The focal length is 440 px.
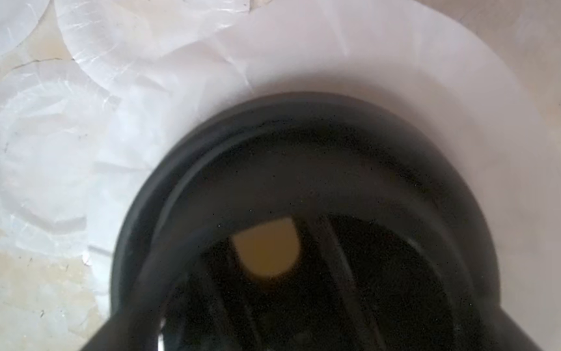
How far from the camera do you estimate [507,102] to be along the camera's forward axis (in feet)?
0.34

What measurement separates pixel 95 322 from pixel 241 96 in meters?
0.26

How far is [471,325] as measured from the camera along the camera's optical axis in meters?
0.09

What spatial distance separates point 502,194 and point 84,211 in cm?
25.8

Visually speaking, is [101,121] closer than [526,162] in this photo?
No

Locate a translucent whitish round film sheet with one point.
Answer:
(381, 47)

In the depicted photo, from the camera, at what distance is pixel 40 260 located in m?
0.30

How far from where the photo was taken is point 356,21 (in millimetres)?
102

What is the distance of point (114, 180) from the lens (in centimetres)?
11.1

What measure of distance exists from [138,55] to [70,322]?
169 millimetres

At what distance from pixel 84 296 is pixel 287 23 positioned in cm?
26.4

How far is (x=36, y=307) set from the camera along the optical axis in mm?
311

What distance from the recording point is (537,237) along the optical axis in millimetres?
111

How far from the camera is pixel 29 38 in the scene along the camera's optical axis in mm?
272

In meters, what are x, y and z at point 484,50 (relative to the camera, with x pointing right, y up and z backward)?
(0.050, 0.028, -0.101)

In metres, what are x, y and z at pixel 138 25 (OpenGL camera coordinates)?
(-0.089, 0.089, -0.269)
